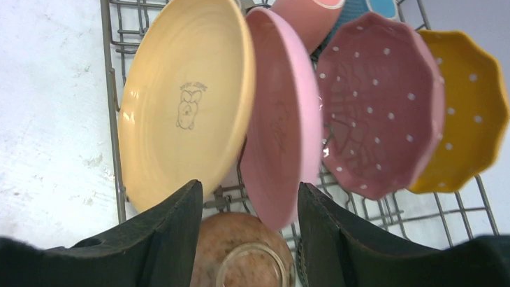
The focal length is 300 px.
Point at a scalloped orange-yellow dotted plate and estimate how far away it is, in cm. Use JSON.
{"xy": [471, 115], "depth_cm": 32.1}
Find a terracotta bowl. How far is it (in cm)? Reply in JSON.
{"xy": [241, 269], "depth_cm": 26.5}
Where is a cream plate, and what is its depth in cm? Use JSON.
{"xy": [181, 101], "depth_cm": 28.1}
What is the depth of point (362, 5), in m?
0.365
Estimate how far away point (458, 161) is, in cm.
33.3
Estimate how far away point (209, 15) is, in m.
0.251
